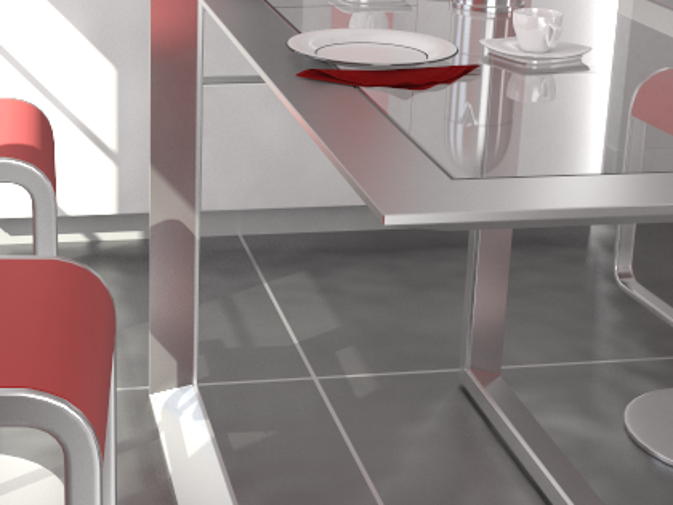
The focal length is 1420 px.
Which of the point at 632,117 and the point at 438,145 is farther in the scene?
the point at 632,117

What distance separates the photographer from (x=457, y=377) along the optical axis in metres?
3.28

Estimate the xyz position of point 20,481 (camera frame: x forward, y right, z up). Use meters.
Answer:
(2.71, -0.61, -0.44)

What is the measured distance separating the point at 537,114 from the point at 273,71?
33 centimetres

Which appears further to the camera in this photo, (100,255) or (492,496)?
(100,255)

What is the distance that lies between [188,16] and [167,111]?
20 cm

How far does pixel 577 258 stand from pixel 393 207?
2890 millimetres

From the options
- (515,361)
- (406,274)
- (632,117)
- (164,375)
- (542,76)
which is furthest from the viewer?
(406,274)

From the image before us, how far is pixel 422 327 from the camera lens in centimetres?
354

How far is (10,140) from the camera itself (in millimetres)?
2300

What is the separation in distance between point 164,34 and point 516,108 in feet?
4.51

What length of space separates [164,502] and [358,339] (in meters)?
0.89

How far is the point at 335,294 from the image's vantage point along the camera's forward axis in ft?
12.2

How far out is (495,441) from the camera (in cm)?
300

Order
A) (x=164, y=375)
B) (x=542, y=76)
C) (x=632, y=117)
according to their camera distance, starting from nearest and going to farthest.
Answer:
1. (x=632, y=117)
2. (x=542, y=76)
3. (x=164, y=375)

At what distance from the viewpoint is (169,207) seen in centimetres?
293

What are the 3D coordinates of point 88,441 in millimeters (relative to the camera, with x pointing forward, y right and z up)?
(1466, -256, -195)

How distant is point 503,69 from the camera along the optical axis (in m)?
1.75

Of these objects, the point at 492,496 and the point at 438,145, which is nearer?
the point at 438,145

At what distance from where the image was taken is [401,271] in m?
3.89

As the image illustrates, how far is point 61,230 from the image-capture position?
157 inches

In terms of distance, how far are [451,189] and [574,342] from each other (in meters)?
2.28

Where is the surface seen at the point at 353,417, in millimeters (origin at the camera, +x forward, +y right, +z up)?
(3064, 34, -351)
